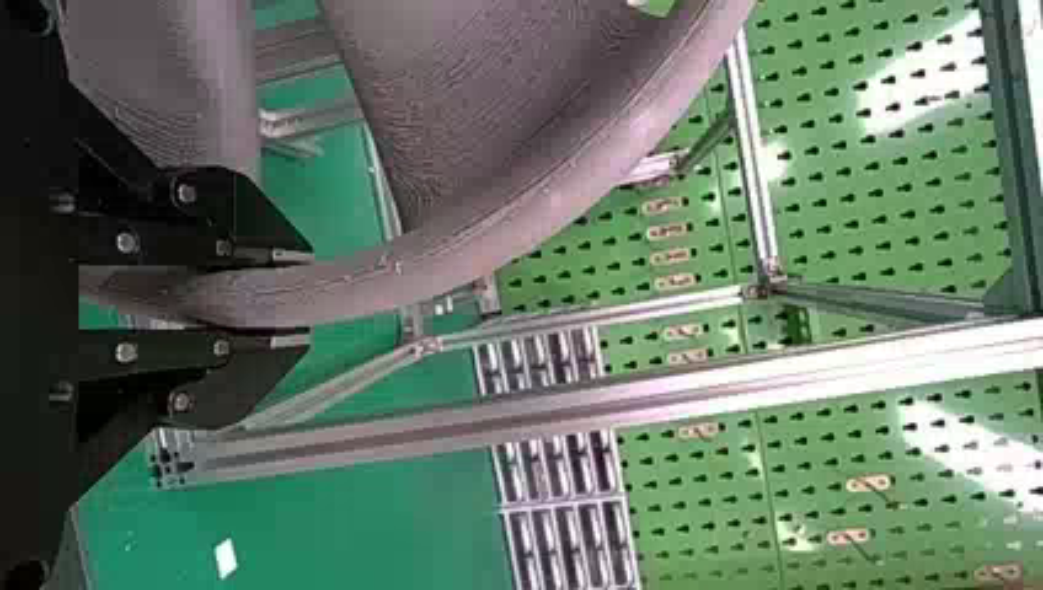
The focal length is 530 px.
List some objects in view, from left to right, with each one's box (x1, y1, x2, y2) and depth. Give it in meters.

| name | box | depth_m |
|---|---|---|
| silver metal rack | [165, 0, 1043, 487] | 0.215 |
| aluminum frame | [182, 317, 1043, 487] | 0.218 |
| aluminum frame | [261, 96, 364, 143] | 0.399 |
| aluminum frame | [362, 128, 426, 344] | 0.648 |
| silver metal rack | [472, 327, 640, 590] | 0.932 |
| green perforated metal panel | [499, 0, 1043, 590] | 0.975 |
| aluminum frame | [620, 111, 736, 187] | 0.992 |
| aluminum frame | [726, 30, 782, 280] | 0.575 |
| aluminum frame | [770, 280, 989, 327] | 0.331 |

